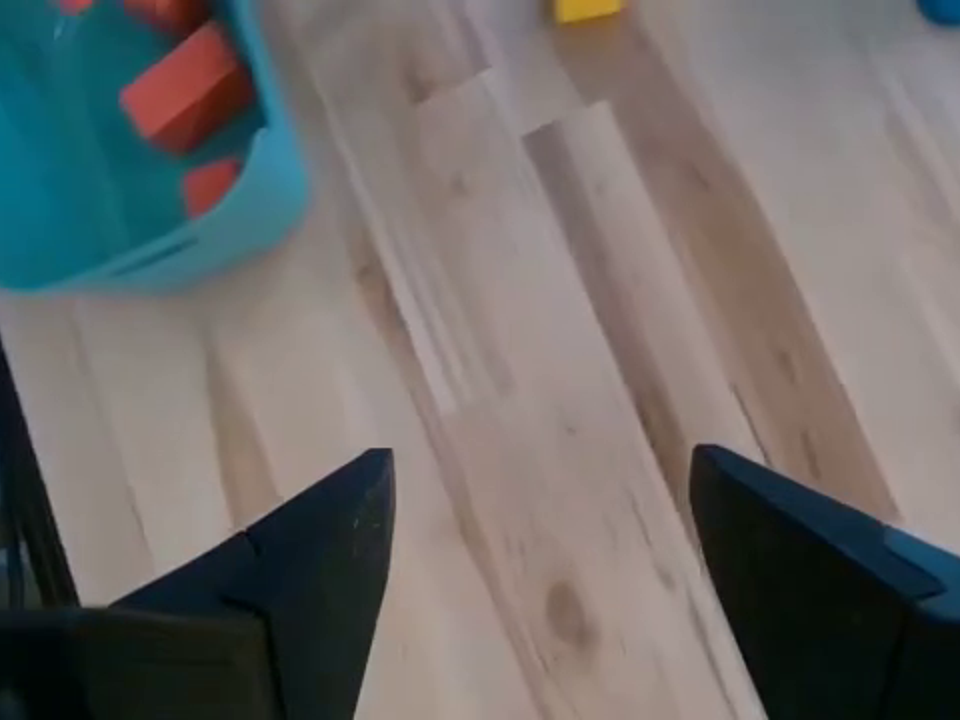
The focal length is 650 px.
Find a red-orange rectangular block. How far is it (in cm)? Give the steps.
Location: (189, 97)
Opposite edges: (141, 133), (237, 58)
Apparent span = √((237 − 141)² + (133 − 58)²) = 122 px
Actual span ≈ 6.2 cm
Depth = focal length × actual span ÷ apparent span = 650 × 6.2 ÷ 122 = 33.0 cm
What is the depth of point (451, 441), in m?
0.314
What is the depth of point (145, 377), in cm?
34.8
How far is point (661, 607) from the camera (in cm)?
29.4
